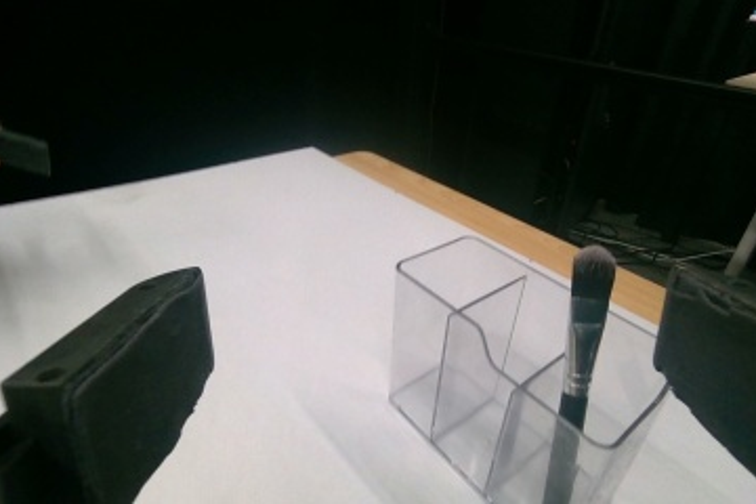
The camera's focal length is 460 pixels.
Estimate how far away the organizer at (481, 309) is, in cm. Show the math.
Actual span ~ 11.7 cm
Edge pixels: (455, 468), (560, 281)
Apparent span = sqrt((560 - 455)**2 + (468 - 281)**2) = 214 px
Depth = focal length * actual span / apparent span = 460 * 11.7 / 214 = 25.1 cm
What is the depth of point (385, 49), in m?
1.33
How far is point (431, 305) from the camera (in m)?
0.23
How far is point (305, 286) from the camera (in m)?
0.39
